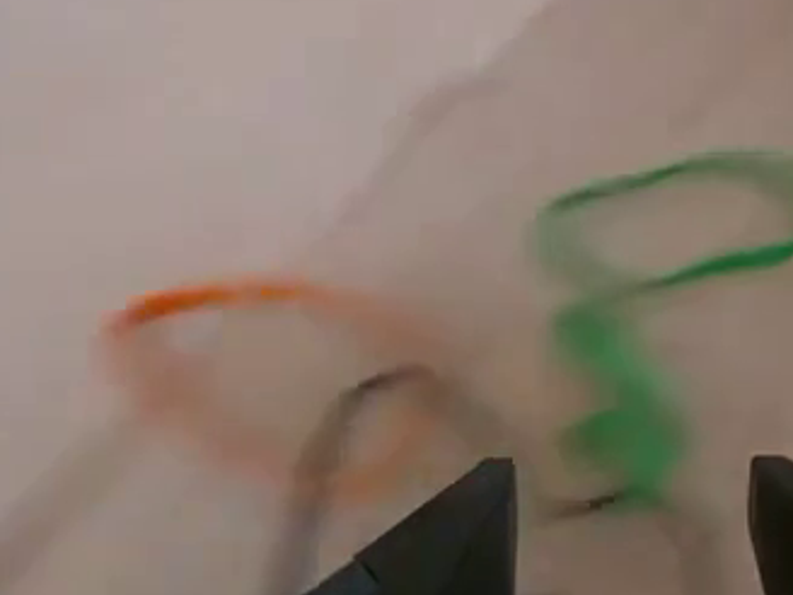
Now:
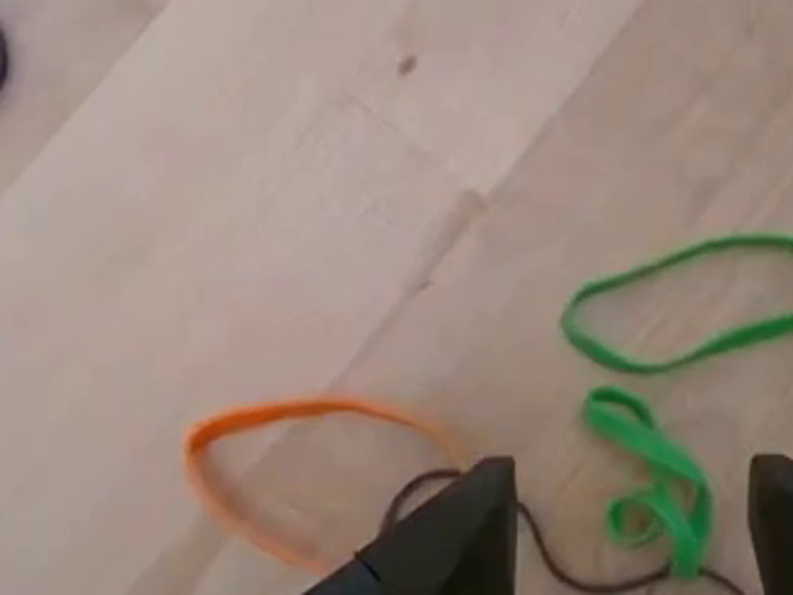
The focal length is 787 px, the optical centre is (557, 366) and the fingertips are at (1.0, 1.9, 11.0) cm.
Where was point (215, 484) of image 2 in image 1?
[145, 367]
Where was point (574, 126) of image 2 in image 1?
[571, 13]
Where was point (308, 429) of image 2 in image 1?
[253, 315]
